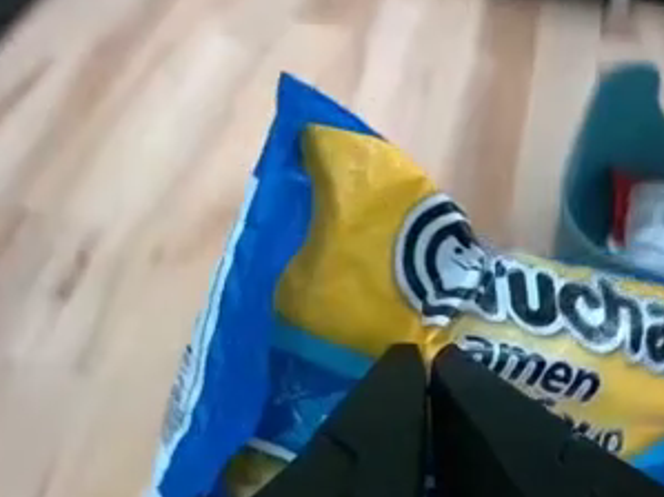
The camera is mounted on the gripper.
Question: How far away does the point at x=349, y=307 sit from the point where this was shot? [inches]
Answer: About 4.8in.

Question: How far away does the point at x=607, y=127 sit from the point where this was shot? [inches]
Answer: About 14.9in.

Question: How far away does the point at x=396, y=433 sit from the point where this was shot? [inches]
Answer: About 2.9in.

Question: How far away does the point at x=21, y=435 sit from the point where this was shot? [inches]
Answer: About 12.7in.

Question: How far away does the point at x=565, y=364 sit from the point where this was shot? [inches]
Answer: About 5.0in.

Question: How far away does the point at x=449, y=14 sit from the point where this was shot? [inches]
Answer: About 21.1in.

